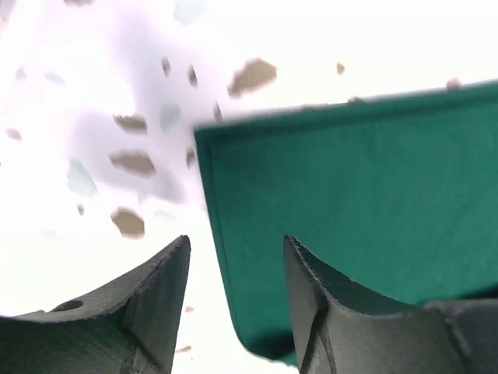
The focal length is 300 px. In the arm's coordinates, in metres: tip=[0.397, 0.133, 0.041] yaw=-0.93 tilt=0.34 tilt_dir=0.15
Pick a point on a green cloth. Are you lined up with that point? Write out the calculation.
Green cloth: pixel (384, 185)
Spot straight below the gripper: (231, 210)
Offset right in the image ≈ 0.092 m
Offset up in the image ≈ 0.008 m
Image right, in the arm's axes = (cos(yaw), sin(yaw)) = (cos(-0.93), sin(-0.93)) = (0.598, -0.802)
Image up, in the arm's axes = (-sin(yaw), cos(yaw)) = (0.802, 0.598)
Move = offset right × image right + offset up × image up = 0.092 × (0.598, -0.802) + 0.008 × (0.802, 0.598) = (0.061, -0.069) m
Target = tip + move = (0.397, 0.133) + (0.061, -0.069) = (0.458, 0.064) m
Length of the move = √(0.061² + (-0.069)²) = 0.092 m
Lined up (within 0.02 m)? 0.092 ≥ 0.02, so no
